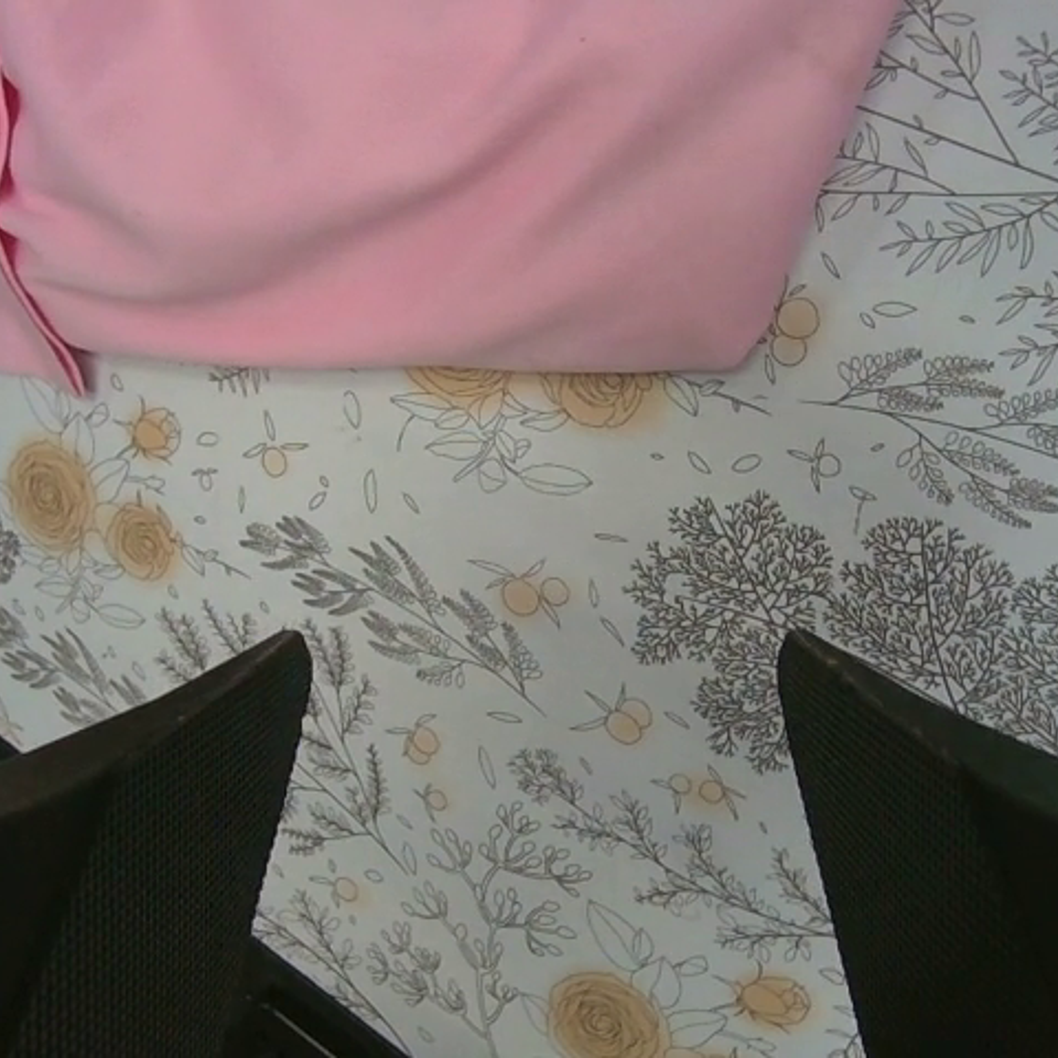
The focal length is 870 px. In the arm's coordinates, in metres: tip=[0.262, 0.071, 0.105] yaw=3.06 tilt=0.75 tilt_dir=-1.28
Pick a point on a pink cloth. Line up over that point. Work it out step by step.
Pink cloth: at (527, 186)
Where the gripper would land: (657, 550)
Error right in the image ~ -0.026 m
Error up in the image ~ 0.090 m
Image right, in the arm's axes = (cos(yaw), sin(yaw)) = (cos(3.06), sin(3.06)) = (-0.997, 0.082)
Image up, in the arm's axes = (-sin(yaw), cos(yaw)) = (-0.082, -0.997)
Move = error right * image right + error up * image up = -0.026 * (-0.997, 0.082) + 0.090 * (-0.082, -0.997) = (0.019, -0.092) m
Target = tip + move = (0.262, 0.071) + (0.019, -0.092) = (0.281, -0.021) m
Length of the move = sqrt(0.019**2 + (-0.092)**2) = 0.094 m
Lined up before moving (within 0.02 m)? 0.094 >= 0.02, so no
